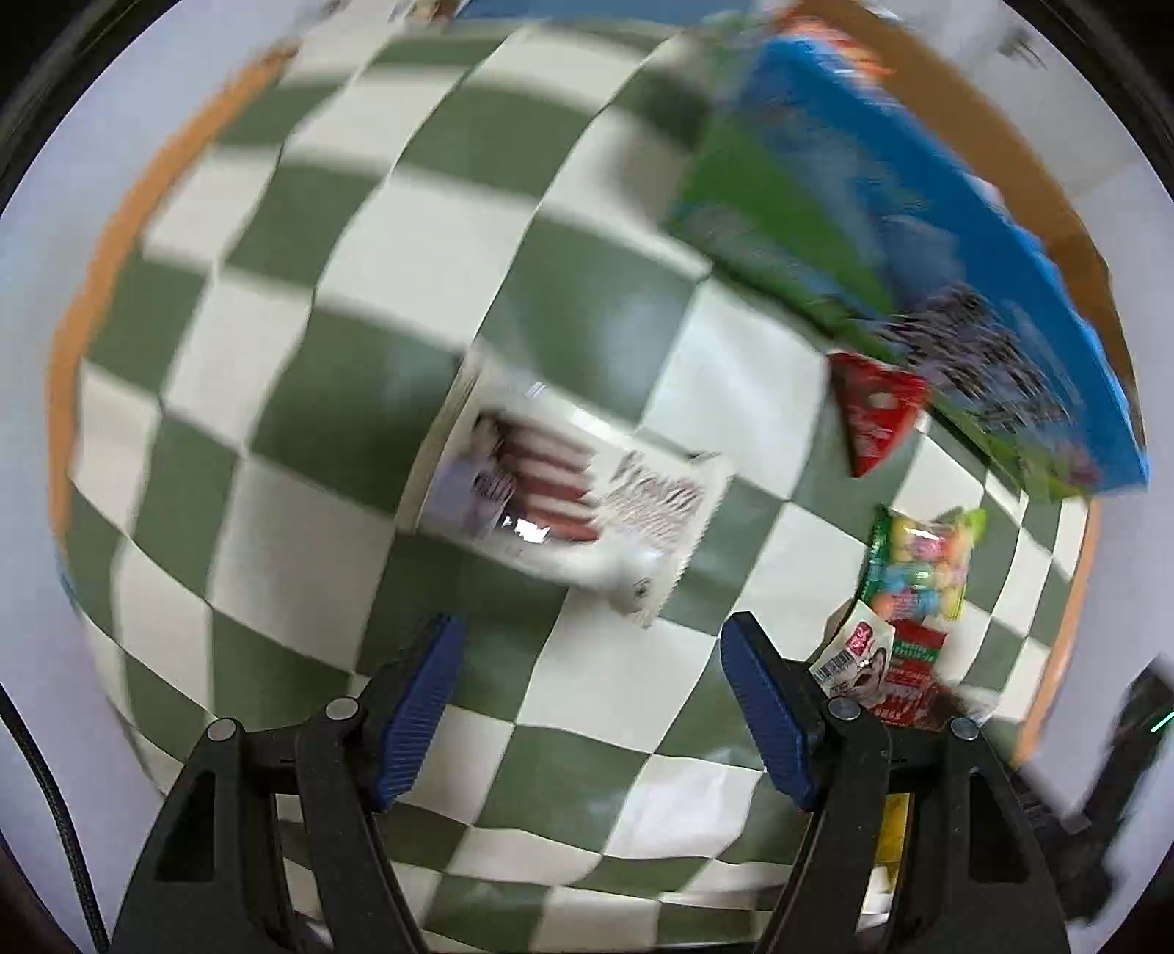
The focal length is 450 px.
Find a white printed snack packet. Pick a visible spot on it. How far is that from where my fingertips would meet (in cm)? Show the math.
Where the fingertips would meet: at (590, 612), depth ≈ 13.1 cm
White printed snack packet: at (519, 475), depth ≈ 15.6 cm
Forward = object depth − fingertip depth = 15.6 − 13.1 = 2.5 cm
Right of the fingertips ≈ -2.5 cm
Down from the fingertips ≈ -4.2 cm
Straight-line distance = √(forward² + right² + down²) = √(2.5² + (-2.5)² + (-4.2)²) = 5.5 cm
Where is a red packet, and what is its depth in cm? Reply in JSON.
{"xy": [882, 398], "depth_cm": 17.3}
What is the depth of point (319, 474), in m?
0.144
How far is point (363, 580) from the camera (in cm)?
14.9
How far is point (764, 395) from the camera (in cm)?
17.6
